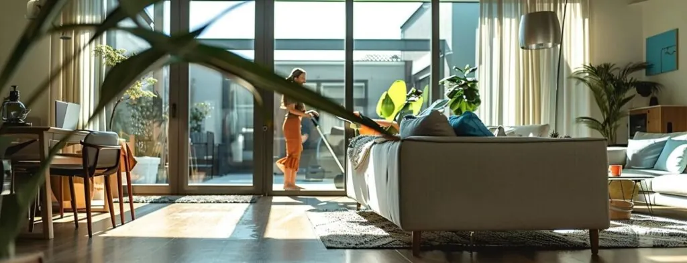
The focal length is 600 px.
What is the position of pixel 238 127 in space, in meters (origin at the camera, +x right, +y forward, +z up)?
(-1.14, 6.57, 0.04)

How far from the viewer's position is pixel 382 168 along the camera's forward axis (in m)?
3.28

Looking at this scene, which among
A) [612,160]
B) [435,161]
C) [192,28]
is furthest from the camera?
[612,160]

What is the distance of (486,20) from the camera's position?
661cm

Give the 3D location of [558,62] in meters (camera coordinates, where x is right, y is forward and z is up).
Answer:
(2.22, 6.24, 0.71)

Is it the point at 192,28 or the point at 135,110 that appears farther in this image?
the point at 135,110

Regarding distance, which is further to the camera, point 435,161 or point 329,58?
point 329,58

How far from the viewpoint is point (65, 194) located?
5.19 metres

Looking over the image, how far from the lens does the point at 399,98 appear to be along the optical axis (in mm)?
6160

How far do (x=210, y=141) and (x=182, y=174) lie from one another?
0.46m

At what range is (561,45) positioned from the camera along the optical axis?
6340 millimetres

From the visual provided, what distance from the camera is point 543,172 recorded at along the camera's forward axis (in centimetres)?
287

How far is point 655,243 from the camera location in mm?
3143

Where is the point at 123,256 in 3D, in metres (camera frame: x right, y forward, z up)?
(-1.04, 2.84, -0.59)

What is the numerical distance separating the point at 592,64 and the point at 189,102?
442cm

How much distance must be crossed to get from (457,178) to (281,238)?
1.15 m

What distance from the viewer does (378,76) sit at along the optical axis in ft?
21.9

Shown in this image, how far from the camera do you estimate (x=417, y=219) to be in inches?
110

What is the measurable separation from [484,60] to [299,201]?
2.54m

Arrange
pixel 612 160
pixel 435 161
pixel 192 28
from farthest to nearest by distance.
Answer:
1. pixel 612 160
2. pixel 435 161
3. pixel 192 28

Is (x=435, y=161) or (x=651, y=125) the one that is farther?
(x=651, y=125)

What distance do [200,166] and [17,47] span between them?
20.8 ft

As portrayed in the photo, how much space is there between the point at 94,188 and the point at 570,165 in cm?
435
